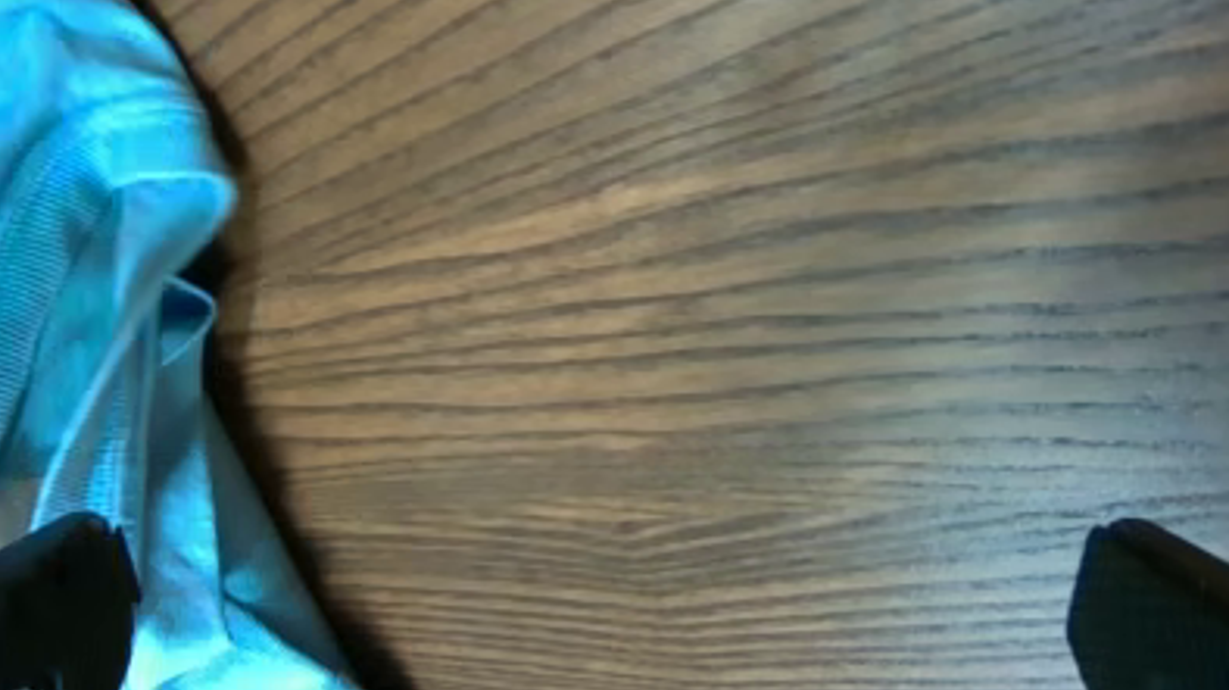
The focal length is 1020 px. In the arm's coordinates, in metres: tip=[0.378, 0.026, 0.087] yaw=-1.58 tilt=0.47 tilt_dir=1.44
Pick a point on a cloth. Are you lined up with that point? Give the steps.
Cloth: pixel (54, 182)
Going straight down, the gripper lands at: (858, 221)
Error right in the image ≈ -0.185 m
Error up in the image ≈ -0.017 m (as if seen from straight overhead; perspective puts the point's pixel above the landing spot)
Image right, in the arm's axes = (cos(yaw), sin(yaw)) = (cos(-1.58), sin(-1.58)) = (-0.009, -1.000)
Image up, in the arm's axes = (-sin(yaw), cos(yaw)) = (1.000, -0.009)
Move = error right * image right + error up * image up = -0.185 * (-0.009, -1.000) + (-0.017) * (1.000, -0.009) = (-0.015, 0.185) m
Target = tip + move = (0.378, 0.026) + (-0.015, 0.185) = (0.363, 0.211) m
Distance to move = sqrt((-0.015)^2 + 0.185^2) = 0.186 m
Lined up (within 0.02 m)? 0.186 >= 0.02, so no
